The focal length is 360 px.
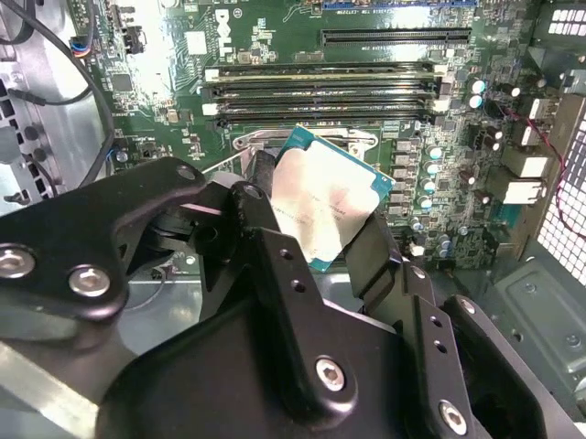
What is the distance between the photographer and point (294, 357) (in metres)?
0.06

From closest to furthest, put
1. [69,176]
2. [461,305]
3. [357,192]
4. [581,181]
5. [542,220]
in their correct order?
1. [461,305]
2. [357,192]
3. [581,181]
4. [542,220]
5. [69,176]

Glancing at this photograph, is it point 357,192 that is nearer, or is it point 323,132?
point 357,192

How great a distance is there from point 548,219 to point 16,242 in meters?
0.29

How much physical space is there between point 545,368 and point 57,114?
36.6cm

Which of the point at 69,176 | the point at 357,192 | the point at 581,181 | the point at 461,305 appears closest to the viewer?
the point at 461,305

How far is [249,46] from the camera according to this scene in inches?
9.03

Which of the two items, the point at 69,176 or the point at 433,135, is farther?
the point at 69,176

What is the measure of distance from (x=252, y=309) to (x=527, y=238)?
265 millimetres

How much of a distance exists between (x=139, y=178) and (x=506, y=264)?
0.968ft

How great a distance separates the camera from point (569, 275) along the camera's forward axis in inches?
8.94

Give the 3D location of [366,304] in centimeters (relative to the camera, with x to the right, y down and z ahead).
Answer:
(2.6, 3.0, 12.6)

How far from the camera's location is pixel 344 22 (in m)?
0.22

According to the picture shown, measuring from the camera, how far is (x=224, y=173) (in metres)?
0.13

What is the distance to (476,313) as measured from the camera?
11.2 centimetres

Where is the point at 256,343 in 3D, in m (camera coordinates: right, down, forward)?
(-0.007, 0.024, 0.070)

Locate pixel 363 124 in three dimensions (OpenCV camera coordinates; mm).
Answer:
(50, -65, 254)

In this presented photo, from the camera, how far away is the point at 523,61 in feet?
0.77

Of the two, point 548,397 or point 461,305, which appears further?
point 461,305

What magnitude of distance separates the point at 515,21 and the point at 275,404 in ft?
0.86

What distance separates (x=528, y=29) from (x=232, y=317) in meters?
0.26

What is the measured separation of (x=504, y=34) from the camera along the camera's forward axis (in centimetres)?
22.5

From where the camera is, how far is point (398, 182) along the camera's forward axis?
0.27 meters
